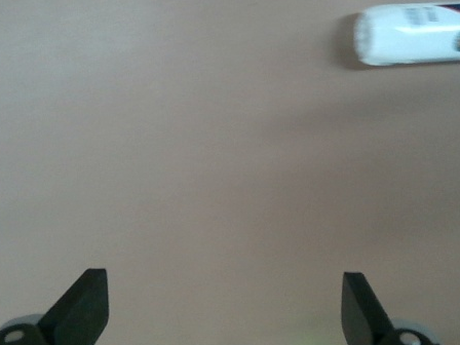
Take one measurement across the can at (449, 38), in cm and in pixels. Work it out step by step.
Physical size ≈ 7.0 cm
Edge pixels: (447, 3), (451, 60)
Apparent size = sqrt((451 - 447)^2 + (60 - 3)^2) = 57 px
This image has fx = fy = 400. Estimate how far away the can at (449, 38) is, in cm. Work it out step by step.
Distance from the camera = focal length * physical size / apparent size = 400 * 7.0 / 57 = 49.1 cm
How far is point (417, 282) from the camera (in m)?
0.657
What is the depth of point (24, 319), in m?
0.561
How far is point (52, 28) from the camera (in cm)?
51.5
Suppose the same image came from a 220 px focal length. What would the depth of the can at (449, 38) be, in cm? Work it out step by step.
Distance from the camera = focal length * physical size / apparent size = 220 * 7.0 / 57 = 27.0 cm
